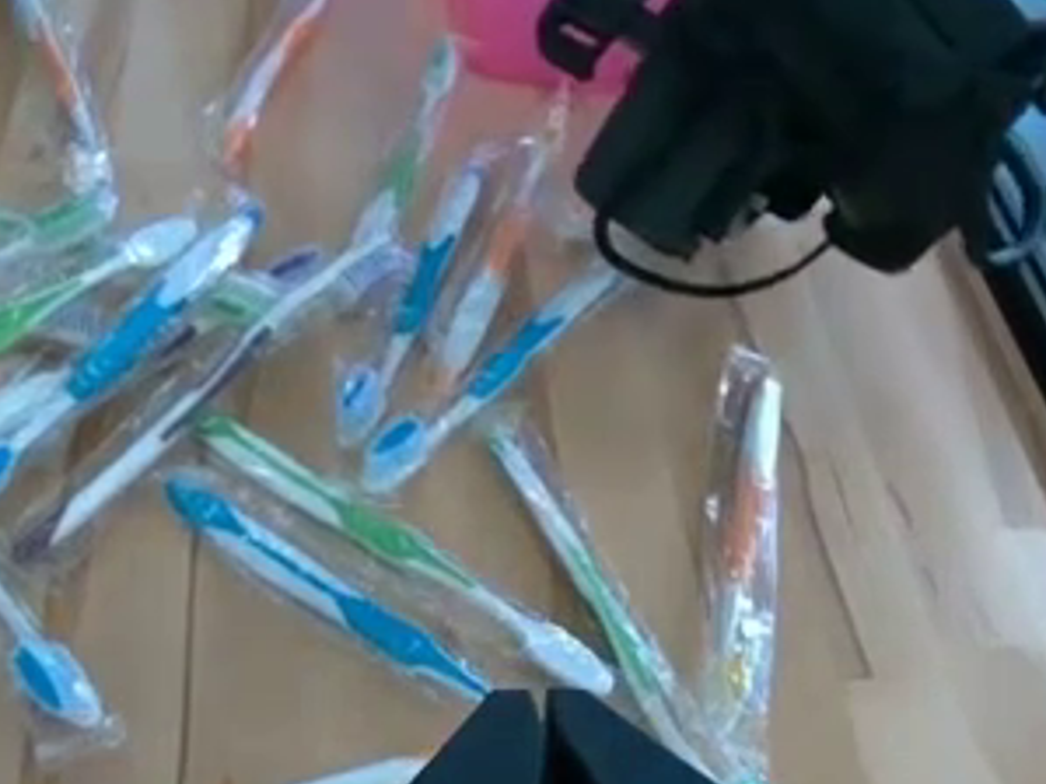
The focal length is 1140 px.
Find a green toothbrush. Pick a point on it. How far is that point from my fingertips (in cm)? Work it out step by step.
Where the fingertips would meet: pixel (567, 748), depth ≈ 10.9 cm
Green toothbrush: pixel (239, 446), depth ≈ 39.1 cm
Forward = object depth - fingertip depth = 39.1 - 10.9 = 28.2 cm
Right of the fingertips ≈ -8.5 cm
Down from the fingertips ≈ -5.6 cm
Distance = sqrt(forward^2 + right^2 + down^2) = sqrt(28.2^2 + (-8.5)^2 + (-5.6)^2) = 30.0 cm
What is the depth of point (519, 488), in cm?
40.3
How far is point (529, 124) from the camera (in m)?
0.54
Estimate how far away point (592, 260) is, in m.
0.49
